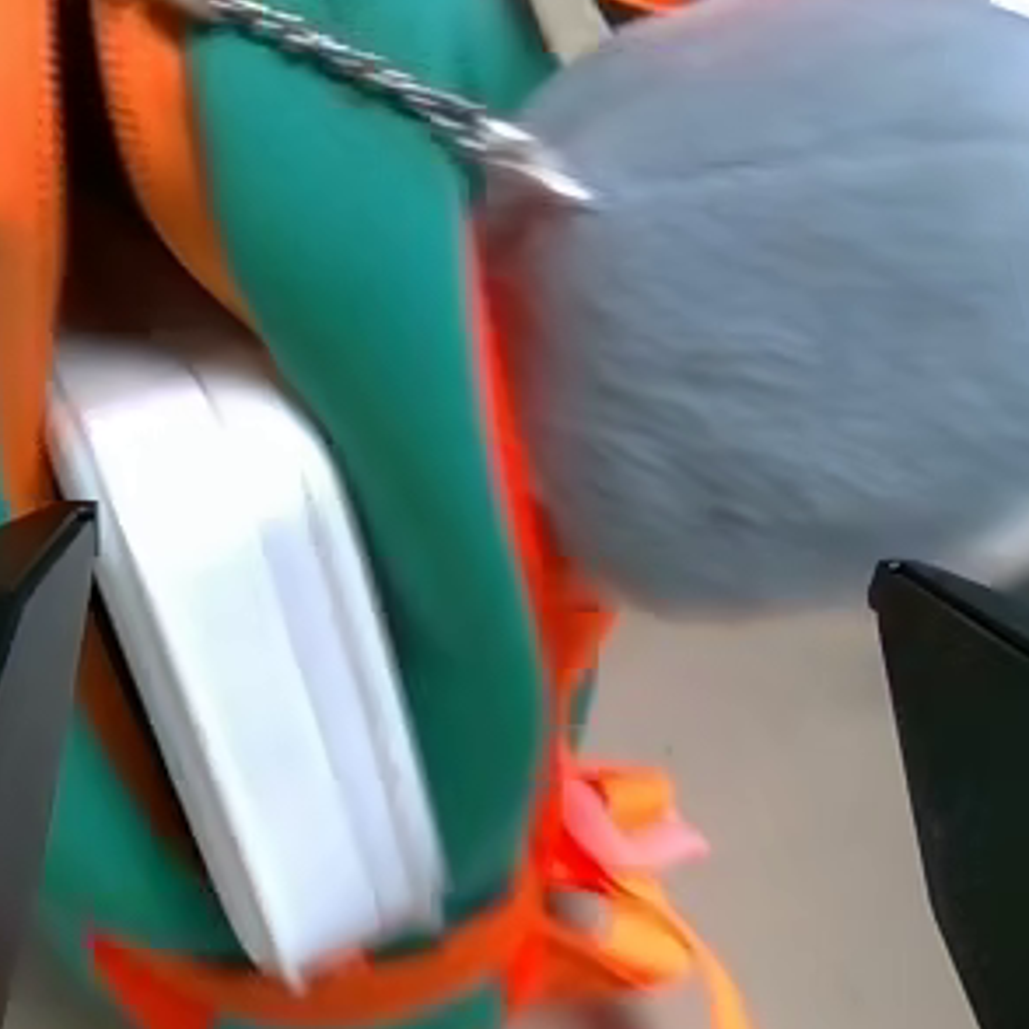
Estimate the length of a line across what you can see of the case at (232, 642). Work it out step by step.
Physical span ~ 2.9 cm
Edges: (134, 678), (374, 591)
Apparent span = sqrt((374 - 134)**2 + (678 - 591)**2) = 255 px
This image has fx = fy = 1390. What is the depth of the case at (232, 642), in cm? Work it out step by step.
Distance from the camera = focal length * physical span / apparent span = 1390 * 2.9 / 255 = 15.8 cm
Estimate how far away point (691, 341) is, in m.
0.153
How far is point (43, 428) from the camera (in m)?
0.156
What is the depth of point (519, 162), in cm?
15.3
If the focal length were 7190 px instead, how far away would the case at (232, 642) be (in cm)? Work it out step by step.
Distance from the camera = focal length * physical span / apparent span = 7190 * 2.9 / 255 = 81.8 cm
